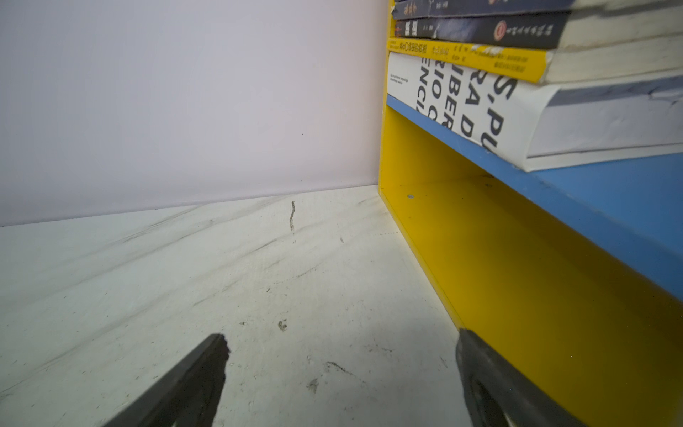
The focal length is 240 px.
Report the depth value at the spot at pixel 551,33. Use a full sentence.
The spot at pixel 551,33 is at a depth of 0.102 m.
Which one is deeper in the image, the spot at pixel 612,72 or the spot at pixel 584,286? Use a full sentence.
Of the two, the spot at pixel 584,286 and the spot at pixel 612,72, the farther is the spot at pixel 584,286.
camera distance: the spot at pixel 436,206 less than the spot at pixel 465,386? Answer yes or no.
no
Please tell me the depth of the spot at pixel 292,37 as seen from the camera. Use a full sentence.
The spot at pixel 292,37 has a depth from the camera of 0.324 m.
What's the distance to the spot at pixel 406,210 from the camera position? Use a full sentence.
The camera sees the spot at pixel 406,210 at a depth of 0.336 m.
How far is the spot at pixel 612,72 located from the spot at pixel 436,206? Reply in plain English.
Straight-line distance, the spot at pixel 612,72 to the spot at pixel 436,206: 0.242 m.
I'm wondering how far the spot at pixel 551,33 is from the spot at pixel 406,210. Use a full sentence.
The direct distance between the spot at pixel 406,210 and the spot at pixel 551,33 works out to 0.245 m.
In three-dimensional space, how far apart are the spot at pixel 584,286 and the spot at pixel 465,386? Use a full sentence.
Measured point to point, the spot at pixel 584,286 and the spot at pixel 465,386 are 0.234 m apart.
